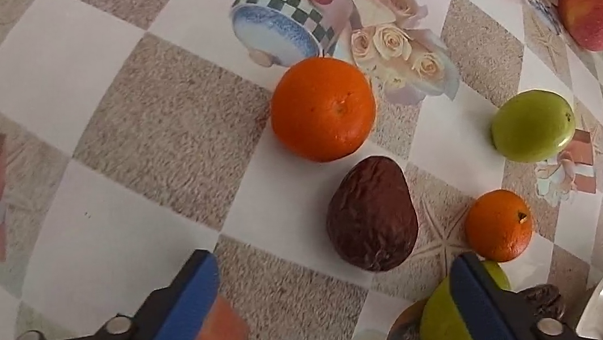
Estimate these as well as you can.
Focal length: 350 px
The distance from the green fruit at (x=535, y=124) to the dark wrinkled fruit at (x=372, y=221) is 4 in.
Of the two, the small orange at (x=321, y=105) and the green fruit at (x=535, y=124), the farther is the green fruit.
